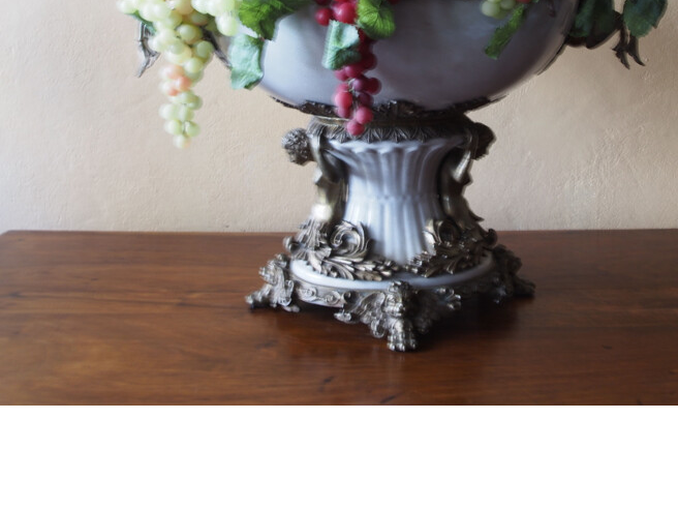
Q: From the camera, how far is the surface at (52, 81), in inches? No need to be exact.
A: Around 70 inches.
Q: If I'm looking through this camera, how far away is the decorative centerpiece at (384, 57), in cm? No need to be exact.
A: About 125 centimetres.
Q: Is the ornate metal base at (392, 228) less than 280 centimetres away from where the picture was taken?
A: yes
